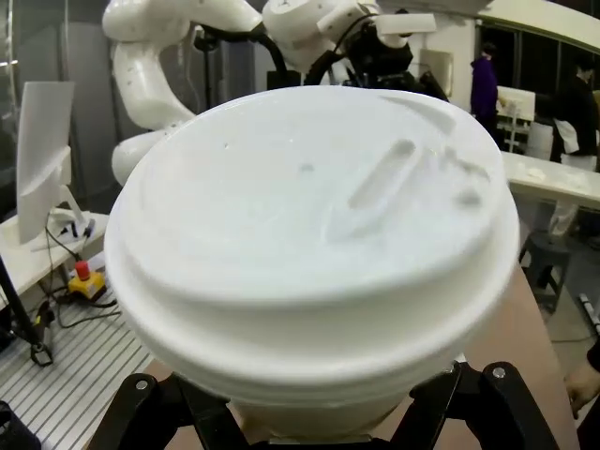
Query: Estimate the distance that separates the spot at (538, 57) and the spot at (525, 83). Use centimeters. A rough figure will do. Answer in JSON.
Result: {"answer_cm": 58}
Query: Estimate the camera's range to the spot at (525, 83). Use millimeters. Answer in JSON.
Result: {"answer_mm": 4557}
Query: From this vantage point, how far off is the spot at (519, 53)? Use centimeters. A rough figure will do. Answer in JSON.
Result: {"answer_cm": 440}
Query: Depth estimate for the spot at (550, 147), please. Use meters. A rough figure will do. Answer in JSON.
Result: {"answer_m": 3.52}
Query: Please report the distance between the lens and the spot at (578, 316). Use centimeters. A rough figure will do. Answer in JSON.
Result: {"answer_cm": 165}
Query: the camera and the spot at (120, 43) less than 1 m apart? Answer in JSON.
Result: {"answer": true}
